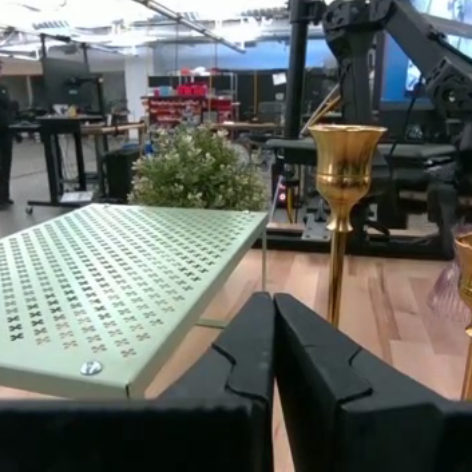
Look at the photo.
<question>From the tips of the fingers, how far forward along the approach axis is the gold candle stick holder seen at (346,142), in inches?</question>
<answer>~3.1 in</answer>
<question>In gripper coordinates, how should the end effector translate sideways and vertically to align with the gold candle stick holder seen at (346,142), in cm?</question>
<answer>Right by 3.5 cm; up by 3.1 cm</answer>
